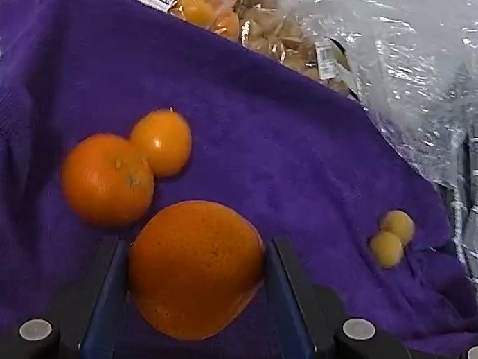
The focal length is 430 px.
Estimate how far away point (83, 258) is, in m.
0.175
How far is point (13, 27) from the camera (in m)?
0.219
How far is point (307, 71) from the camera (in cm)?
35.7
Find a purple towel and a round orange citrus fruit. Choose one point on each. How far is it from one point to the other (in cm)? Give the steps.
Purple towel: pixel (285, 151), depth ≈ 30.1 cm
Round orange citrus fruit: pixel (161, 136), depth ≈ 20.8 cm
Gap across the image ≈ 8.1 cm
Depth gap = 30.1 - 20.8 = 9.3 cm
Straight-line distance = √(gap across the image² + depth gap²) = √(8.1² + 9.3²) = 12.3 cm
